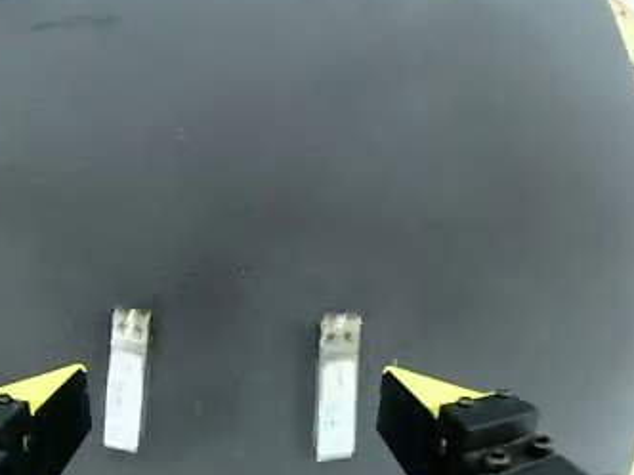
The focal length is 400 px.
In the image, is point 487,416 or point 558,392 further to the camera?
point 558,392

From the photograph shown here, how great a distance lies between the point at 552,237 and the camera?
0.180m

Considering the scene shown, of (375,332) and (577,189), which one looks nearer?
(375,332)

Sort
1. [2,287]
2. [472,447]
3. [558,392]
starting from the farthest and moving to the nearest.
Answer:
[558,392]
[2,287]
[472,447]

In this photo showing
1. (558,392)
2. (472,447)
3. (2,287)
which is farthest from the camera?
(558,392)

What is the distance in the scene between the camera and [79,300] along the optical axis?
0.138m

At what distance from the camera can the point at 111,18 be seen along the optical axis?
155 mm

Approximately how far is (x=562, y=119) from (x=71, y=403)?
0.255 meters

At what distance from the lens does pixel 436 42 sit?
18.2 cm

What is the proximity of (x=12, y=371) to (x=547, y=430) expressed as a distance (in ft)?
0.846

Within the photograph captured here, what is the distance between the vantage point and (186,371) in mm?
144

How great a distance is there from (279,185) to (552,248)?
0.140 meters

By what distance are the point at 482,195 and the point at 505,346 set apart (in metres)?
0.069

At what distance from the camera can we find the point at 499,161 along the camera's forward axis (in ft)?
0.587

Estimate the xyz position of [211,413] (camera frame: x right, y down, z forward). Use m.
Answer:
(-0.039, 0.069, 0.143)

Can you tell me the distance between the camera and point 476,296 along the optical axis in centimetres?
16.8

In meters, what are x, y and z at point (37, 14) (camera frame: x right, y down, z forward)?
(-0.140, -0.119, 0.148)

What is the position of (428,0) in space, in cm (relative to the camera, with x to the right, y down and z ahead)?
(6.7, -12.5, 18.6)

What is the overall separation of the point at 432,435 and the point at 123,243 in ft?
0.422

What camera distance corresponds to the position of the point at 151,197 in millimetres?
149

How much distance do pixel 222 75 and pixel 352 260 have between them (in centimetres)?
9.6

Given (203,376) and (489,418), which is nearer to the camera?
(489,418)

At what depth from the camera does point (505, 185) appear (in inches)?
6.99
